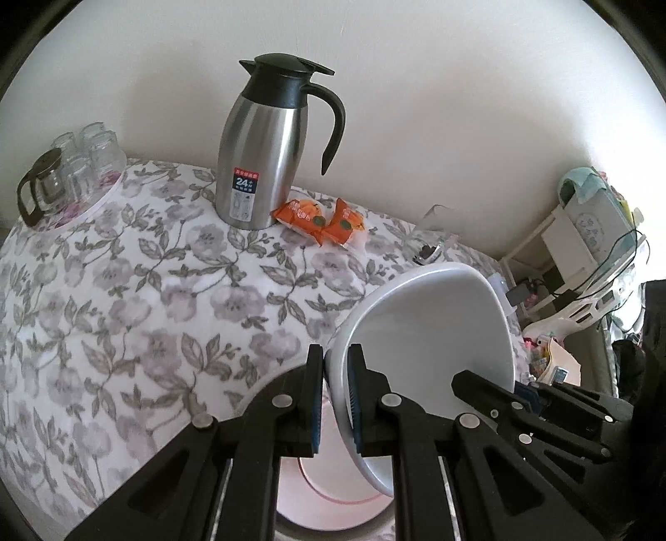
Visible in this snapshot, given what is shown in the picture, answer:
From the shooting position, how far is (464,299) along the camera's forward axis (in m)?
0.13

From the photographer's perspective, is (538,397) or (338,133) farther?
(338,133)

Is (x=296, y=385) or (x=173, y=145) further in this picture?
(x=173, y=145)

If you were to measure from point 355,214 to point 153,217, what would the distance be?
358 mm

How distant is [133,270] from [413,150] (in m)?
0.55

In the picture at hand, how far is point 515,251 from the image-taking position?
2.163 feet

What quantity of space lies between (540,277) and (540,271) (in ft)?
0.08

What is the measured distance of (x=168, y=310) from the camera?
0.29 metres

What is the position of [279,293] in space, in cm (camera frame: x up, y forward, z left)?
(-1.1, 36.5, 7.6)

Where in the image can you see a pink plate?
(345, 486)

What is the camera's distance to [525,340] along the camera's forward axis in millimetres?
539

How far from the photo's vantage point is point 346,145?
450mm

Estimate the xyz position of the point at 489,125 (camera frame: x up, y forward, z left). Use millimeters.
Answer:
(337, 380, -330)

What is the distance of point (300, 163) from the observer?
0.48 metres

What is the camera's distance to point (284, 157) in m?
0.32

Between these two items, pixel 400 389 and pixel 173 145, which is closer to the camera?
pixel 400 389

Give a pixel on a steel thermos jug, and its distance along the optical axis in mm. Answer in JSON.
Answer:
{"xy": [267, 158], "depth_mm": 302}

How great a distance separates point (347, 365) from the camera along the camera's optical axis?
0.317ft

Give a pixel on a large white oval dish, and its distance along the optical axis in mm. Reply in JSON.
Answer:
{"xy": [429, 328], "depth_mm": 150}

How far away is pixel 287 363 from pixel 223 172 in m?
0.28
